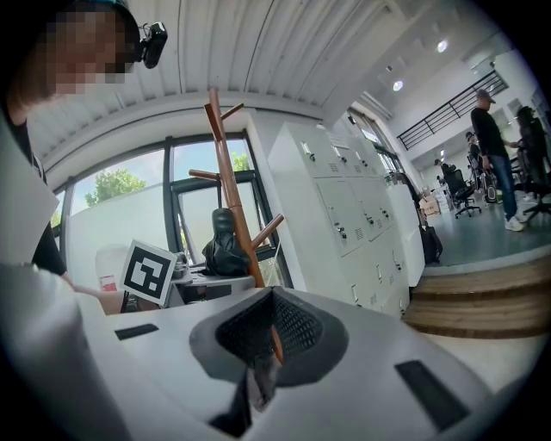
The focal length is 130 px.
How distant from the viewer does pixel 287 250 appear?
44.16 inches

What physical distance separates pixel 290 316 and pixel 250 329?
0.092ft

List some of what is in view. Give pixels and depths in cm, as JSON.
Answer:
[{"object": "coat stand", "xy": [226, 164], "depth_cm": 28.0}, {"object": "umbrella", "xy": [223, 243], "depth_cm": 20.9}]

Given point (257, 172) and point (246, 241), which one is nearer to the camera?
point (246, 241)

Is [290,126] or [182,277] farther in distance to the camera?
[290,126]

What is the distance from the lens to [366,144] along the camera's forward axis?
1.097 m

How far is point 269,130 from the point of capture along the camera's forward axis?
1222 millimetres

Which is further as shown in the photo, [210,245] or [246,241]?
[246,241]

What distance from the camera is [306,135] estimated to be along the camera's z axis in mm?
758

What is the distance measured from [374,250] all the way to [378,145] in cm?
430.2

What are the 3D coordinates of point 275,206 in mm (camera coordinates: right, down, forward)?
(7, -138, 1140)

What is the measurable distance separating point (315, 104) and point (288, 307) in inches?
97.76

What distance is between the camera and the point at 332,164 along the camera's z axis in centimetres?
76.4

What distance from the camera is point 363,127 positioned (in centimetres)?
313.5

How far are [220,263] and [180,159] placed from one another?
4.968 ft

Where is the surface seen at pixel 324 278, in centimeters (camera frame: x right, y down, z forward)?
(30.0, 34.7, 73.2)

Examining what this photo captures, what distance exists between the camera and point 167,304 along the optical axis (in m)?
0.121

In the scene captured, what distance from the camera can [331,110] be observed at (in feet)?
5.068
